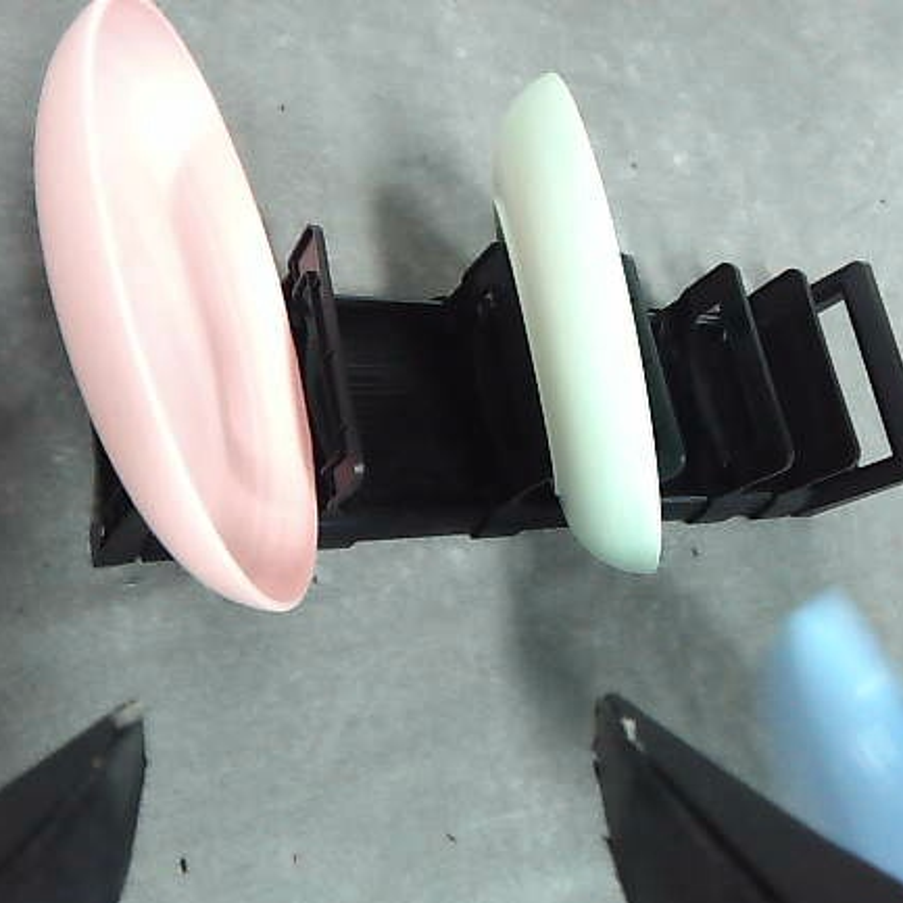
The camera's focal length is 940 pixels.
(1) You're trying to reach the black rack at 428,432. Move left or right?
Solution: right
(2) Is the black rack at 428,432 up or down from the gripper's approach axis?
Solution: down
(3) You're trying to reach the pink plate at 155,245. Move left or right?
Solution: left
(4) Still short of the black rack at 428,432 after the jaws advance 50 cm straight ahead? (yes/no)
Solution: no
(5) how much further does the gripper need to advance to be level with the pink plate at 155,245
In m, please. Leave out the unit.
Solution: 0.233
